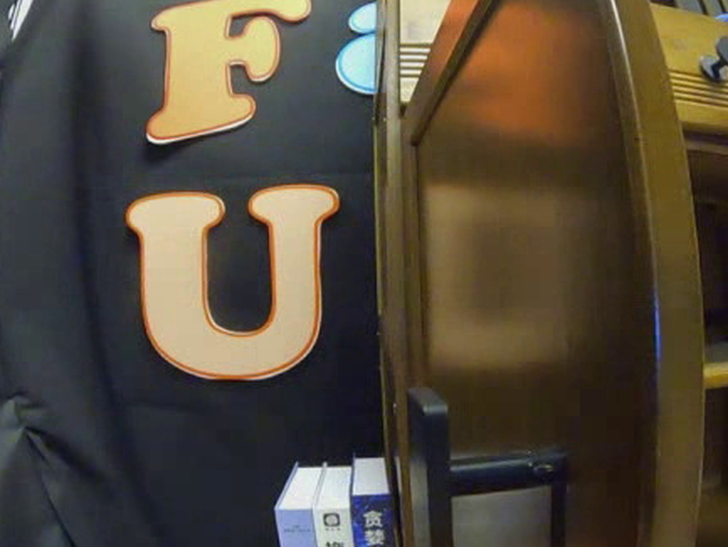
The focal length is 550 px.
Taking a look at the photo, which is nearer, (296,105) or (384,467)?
(384,467)

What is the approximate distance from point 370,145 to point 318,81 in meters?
0.148

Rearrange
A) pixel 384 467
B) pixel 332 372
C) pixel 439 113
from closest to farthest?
pixel 439 113 → pixel 384 467 → pixel 332 372

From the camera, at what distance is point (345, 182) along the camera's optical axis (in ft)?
2.554

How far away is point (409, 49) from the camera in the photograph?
1.229ft

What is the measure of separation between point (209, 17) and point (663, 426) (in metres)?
0.938

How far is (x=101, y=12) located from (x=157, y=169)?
0.403 meters

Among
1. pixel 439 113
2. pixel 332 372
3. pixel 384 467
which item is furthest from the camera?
pixel 332 372

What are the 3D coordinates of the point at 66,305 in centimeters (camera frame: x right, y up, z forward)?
(-49.5, -5.1, 79.2)

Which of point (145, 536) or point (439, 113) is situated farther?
point (145, 536)

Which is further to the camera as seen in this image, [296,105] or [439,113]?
[296,105]

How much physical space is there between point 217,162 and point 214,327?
28.2cm

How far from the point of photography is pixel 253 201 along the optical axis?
2.564 feet

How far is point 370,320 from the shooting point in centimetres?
77.0

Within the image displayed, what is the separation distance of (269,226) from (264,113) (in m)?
0.201

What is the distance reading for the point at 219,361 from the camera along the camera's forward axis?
30.84 inches

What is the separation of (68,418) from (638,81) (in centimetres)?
93.2

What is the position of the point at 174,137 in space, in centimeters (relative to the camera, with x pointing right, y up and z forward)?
(-30.6, 24.5, 79.6)

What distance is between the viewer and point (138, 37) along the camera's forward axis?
80.6cm

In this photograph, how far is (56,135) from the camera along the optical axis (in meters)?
0.799

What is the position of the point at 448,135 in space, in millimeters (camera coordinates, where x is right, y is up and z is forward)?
(45, 89, 291)

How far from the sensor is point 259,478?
2.575ft

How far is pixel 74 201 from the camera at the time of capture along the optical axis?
803 mm
